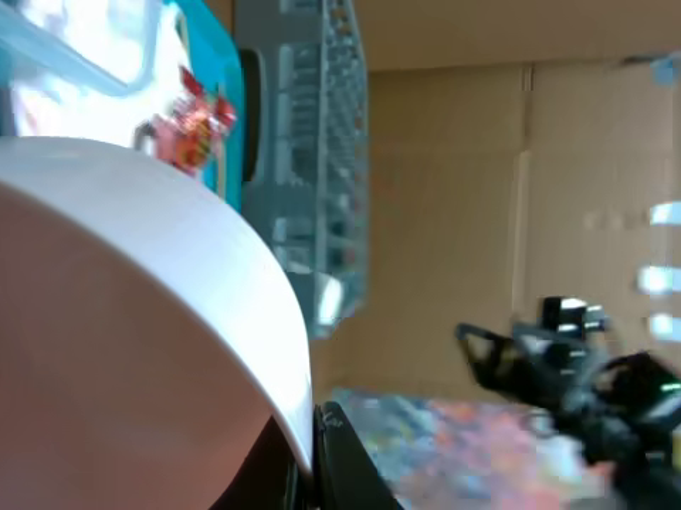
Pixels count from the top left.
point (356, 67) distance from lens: 92.7 cm.
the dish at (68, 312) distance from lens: 11.9 cm.
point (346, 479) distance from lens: 6.1 cm.
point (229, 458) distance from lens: 11.9 cm.
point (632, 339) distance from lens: 108.7 cm.
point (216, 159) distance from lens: 44.7 cm.
